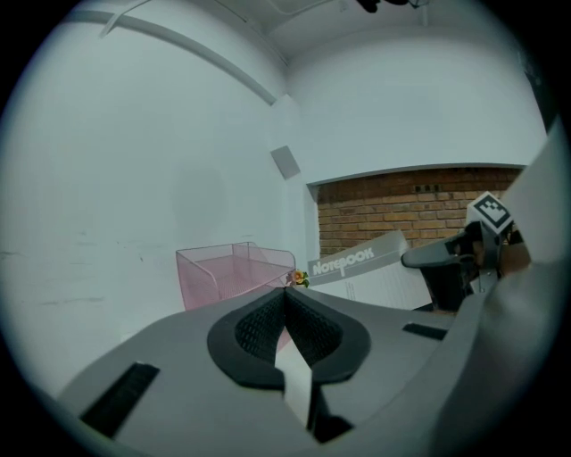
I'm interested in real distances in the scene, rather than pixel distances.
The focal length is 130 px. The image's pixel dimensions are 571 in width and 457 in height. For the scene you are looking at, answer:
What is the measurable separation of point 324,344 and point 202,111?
2.763ft

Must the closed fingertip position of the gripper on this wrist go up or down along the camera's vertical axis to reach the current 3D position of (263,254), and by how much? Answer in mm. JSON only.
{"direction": "down", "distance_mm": 41}

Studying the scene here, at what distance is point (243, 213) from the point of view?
26.31 inches

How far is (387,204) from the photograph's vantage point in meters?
0.747

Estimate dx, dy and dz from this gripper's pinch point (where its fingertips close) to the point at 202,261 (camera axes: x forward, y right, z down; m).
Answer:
(0.340, -0.308, 0.076)

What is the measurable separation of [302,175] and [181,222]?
0.775 m

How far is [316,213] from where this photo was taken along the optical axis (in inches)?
40.15

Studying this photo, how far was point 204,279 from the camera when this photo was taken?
0.215 m

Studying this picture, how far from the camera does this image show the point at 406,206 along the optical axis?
2.216ft

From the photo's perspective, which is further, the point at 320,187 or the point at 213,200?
the point at 320,187

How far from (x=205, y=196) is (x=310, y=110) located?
40.18 inches

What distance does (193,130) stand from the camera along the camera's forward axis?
17.44 inches

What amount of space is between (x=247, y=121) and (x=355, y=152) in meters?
0.693

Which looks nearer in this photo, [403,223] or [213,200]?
[213,200]

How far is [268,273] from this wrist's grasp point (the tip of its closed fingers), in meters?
0.327

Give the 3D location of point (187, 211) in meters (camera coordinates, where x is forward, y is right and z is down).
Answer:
(0.450, -0.366, -0.055)

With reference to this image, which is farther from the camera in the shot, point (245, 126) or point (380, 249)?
point (245, 126)

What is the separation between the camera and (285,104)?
2.617ft

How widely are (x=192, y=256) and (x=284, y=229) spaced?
1.983ft

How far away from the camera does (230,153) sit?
608 mm

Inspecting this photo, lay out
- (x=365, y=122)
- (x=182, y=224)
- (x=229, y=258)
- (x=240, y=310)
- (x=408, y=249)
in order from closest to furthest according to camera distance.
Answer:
(x=240, y=310)
(x=408, y=249)
(x=182, y=224)
(x=229, y=258)
(x=365, y=122)

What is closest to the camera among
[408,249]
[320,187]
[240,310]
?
[240,310]

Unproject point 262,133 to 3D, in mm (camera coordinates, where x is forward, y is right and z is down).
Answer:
(797, -140, -629)

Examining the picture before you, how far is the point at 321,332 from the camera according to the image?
2.52 inches

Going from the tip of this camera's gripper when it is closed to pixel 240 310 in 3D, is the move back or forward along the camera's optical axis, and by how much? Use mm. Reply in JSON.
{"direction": "back", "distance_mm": 39}

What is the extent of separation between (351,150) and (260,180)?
0.604 m

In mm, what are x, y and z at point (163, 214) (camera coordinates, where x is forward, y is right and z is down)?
(379, -420, -41)
